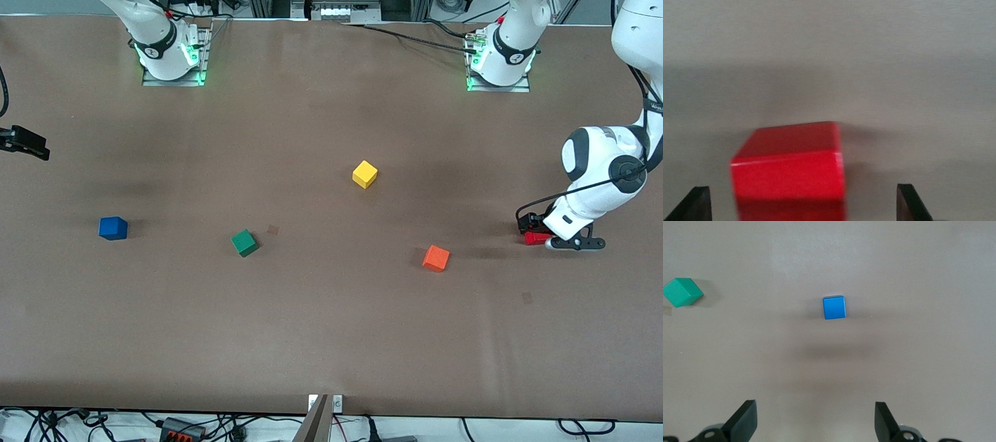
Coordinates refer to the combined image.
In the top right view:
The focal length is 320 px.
(1) Starting from the current fingertip position, how should the arm move in the gripper frame to reach the red block at (791,187)? Roughly is fine. Answer in a sentence.
Solution: Your fingertips get to the red block at (791,187) if you move the hand 0.00 metres to the left, 0.01 metres up and 0.02 metres back.
